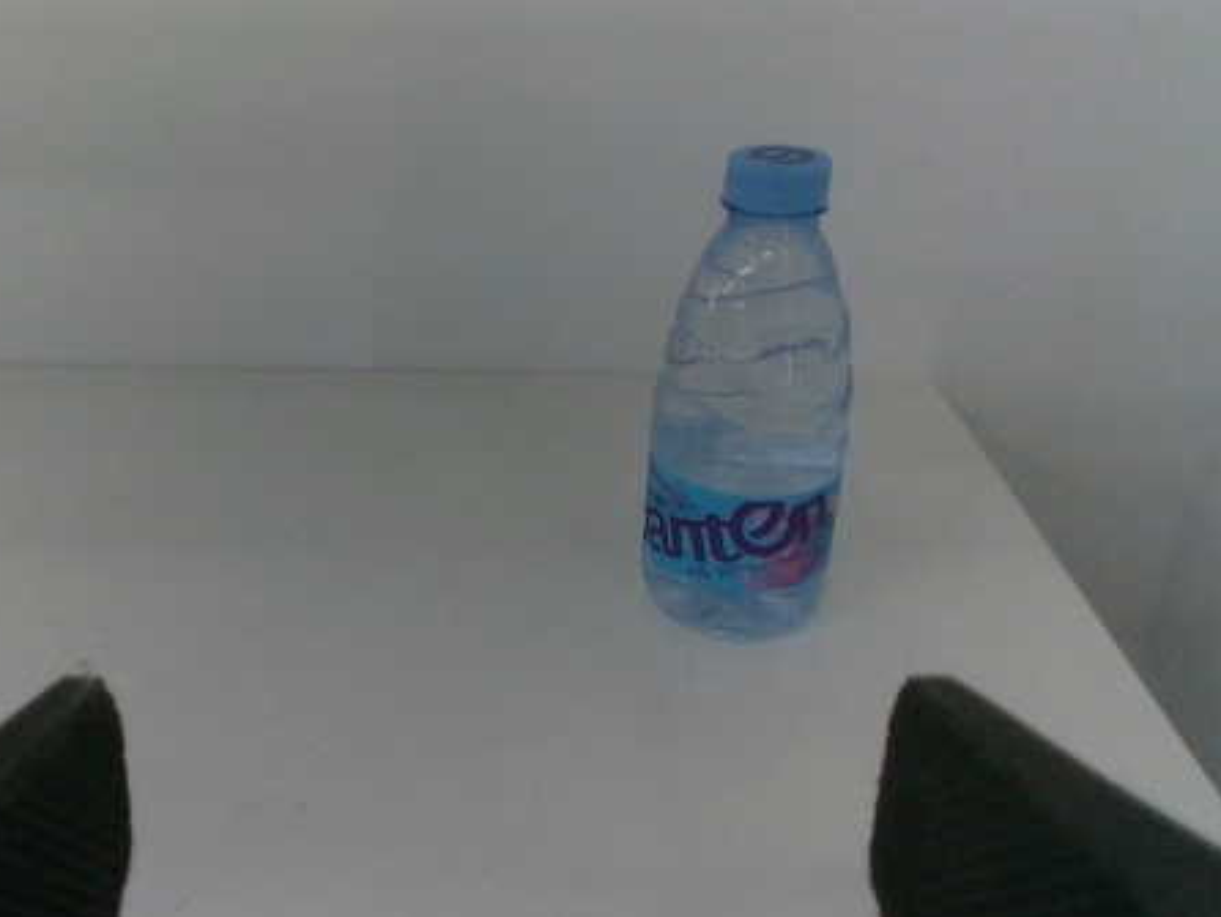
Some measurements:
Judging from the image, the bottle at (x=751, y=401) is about 169 mm long.
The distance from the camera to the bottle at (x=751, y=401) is 404 mm.
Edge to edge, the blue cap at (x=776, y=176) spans 30 mm.
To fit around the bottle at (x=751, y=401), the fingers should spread 63 mm.
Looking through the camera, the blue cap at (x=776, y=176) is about 378 mm away.
